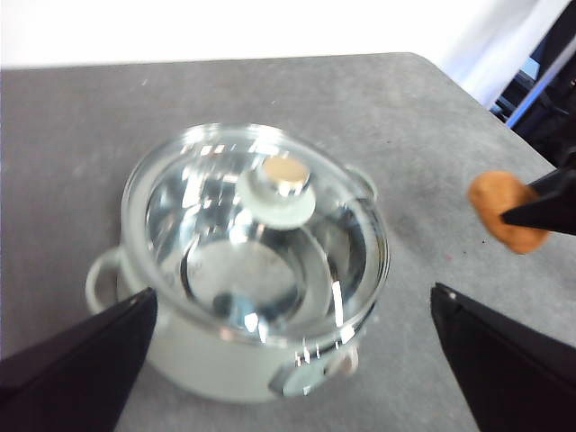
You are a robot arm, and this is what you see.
- How wide must the gripper open to fit around the lid at pixel x=253, y=233? (Unit: centimeters) Return JSON.
- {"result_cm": 23.4}
- What's the z-distance of the lid at pixel x=253, y=233 from the camera? (Unit: centimeters) Return JSON.
- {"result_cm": 49.8}
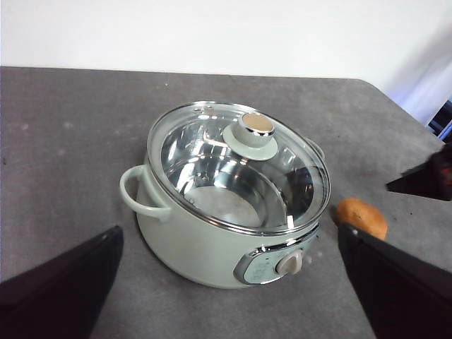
- How wide must the gripper open to fit around the pot at pixel x=234, y=187? (Unit: centimeters) Return JSON.
- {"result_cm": 21.7}
- What's the z-distance of the lid at pixel x=236, y=167 from the camera? (Unit: centimeters) Return JSON.
- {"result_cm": 51.7}
